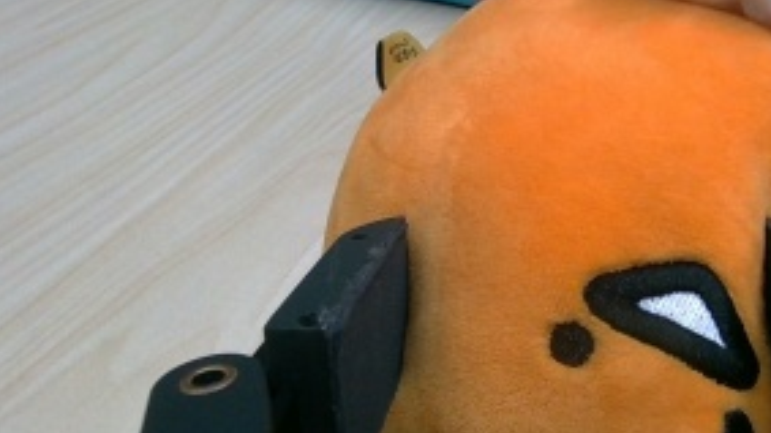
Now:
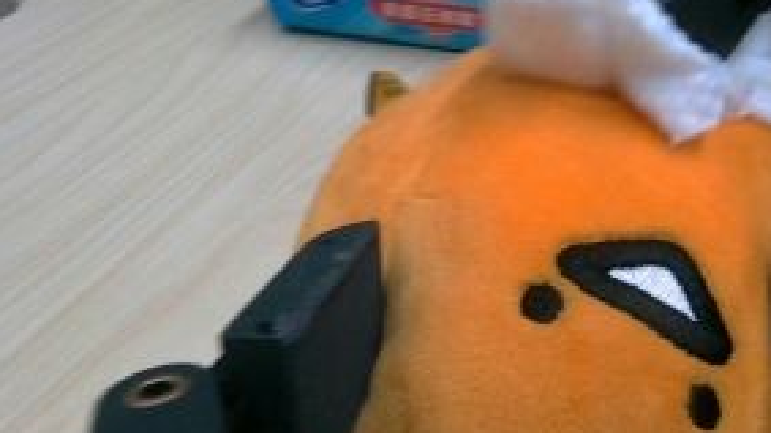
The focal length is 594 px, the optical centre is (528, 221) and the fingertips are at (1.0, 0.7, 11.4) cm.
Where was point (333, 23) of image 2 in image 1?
out of view
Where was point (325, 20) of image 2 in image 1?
out of view
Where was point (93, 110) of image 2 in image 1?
[137, 45]
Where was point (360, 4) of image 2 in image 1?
out of view
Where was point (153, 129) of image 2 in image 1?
[199, 66]
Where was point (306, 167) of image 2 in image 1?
[354, 110]
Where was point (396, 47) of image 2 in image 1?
[438, 5]
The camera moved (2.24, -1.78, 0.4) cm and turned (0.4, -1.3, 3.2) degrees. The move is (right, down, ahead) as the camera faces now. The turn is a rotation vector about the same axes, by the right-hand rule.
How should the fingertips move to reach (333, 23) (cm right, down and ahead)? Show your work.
Match in image 1: out of view, so can't triangulate
Depth ≈ 30.9 cm
Right of the camera = (x − centre x) × depth / focal length = (333 − 528) × 30.9 / 594 = -10.1 cm
Down from the camera = (y − centre y) × depth / focal length = (23 − 221) × 30.9 / 594 = -10.3 cm
From the fingertips = (right, down, depth) − fingertips = (-10.1, -10.3, 30.9) − (1.0, 0.7, 11.4) = (-11.1, -11.0, 19.5) cm
Would closing now pinch that exact spot? no
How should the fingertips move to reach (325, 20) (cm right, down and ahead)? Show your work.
Match in image 1: out of view, so can't triangulate
Depth ≈ 30.8 cm
Right of the camera = (x − centre x) × depth / focal length = (325 − 528) × 30.8 / 594 = -10.5 cm
Down from the camera = (y − centre y) × depth / focal length = (20 − 221) × 30.8 / 594 = -10.4 cm
From the fingertips = (right, down, depth) − fingertips = (-10.5, -10.4, 30.8) − (1.0, 0.7, 11.4) = (-11.5, -11.1, 19.4) cm
Would closing now pinch that exact spot? no
